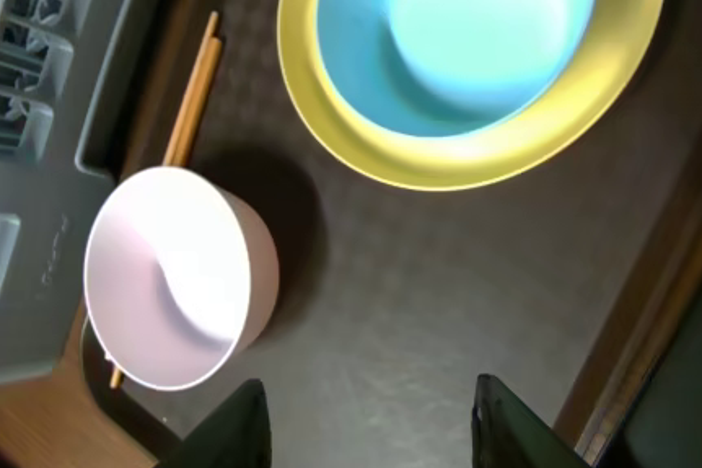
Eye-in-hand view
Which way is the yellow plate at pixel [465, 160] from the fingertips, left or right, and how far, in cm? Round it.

About 5 cm right.

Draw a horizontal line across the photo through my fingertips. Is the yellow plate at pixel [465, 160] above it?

Yes.

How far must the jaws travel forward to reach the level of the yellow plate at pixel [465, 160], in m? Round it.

Approximately 0.17 m.

